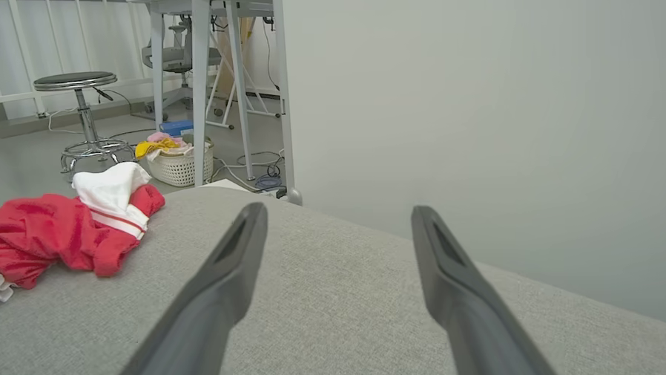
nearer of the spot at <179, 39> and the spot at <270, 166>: The spot at <270, 166>
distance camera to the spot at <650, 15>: 15.5 in
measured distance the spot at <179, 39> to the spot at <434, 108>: 101.9 in
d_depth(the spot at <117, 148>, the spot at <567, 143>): 48.1 in
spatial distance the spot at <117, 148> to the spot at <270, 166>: 29.4 in
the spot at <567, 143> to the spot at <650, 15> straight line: 6.7 in
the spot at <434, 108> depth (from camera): 23.3 in
